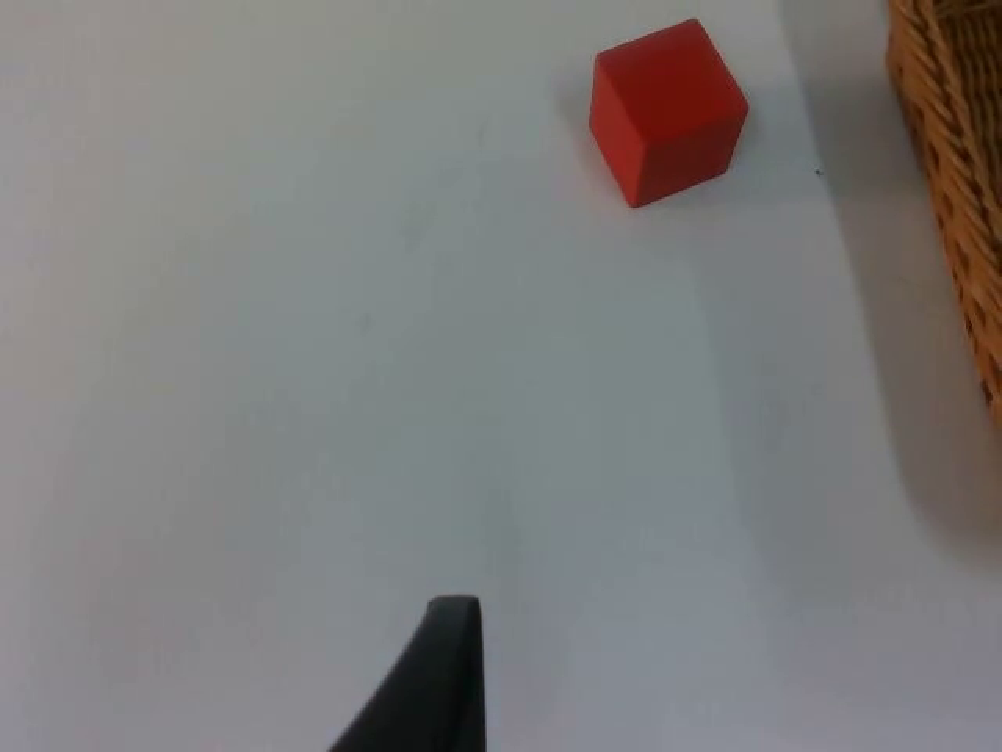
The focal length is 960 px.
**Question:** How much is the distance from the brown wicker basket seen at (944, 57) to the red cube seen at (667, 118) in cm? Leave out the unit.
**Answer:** 10.7

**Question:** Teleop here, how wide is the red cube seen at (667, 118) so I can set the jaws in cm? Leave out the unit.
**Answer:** 6.4

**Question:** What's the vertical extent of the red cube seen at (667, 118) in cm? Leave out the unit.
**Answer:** 4.7

